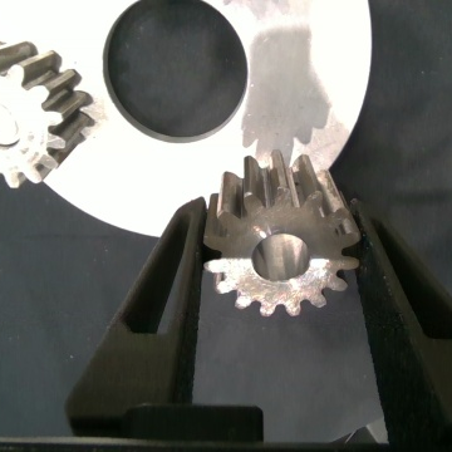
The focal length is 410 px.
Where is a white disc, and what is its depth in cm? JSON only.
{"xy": [343, 75], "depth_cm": 14.9}
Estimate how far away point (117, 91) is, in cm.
15.1
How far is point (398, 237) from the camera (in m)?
0.10
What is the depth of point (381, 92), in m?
0.16
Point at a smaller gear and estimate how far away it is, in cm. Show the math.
Pixel: (280, 237)
Edge pixels: (205, 234), (358, 234)
Apparent size = 358 - 205 = 153 px
True size: about 3.9 cm
Depth = focal length * true size / apparent size = 410 * 3.9 / 153 = 10.5 cm
